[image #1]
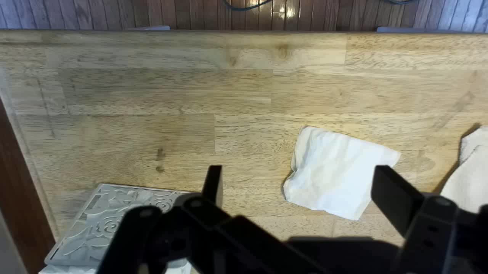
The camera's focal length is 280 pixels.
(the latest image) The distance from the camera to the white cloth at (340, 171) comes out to 44.7 cm.
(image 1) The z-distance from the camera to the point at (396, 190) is 13.5 cm.
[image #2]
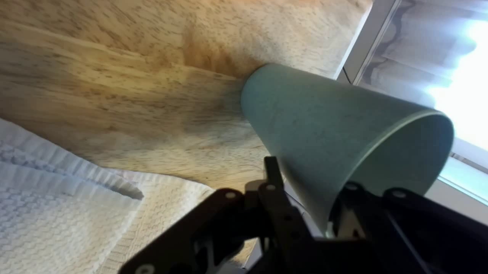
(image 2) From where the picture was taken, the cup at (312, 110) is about 15.4 cm away.
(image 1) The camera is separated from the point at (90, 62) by 36.4 cm.
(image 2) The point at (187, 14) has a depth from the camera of 17.6 cm.
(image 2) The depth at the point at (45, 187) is 16.9 cm.
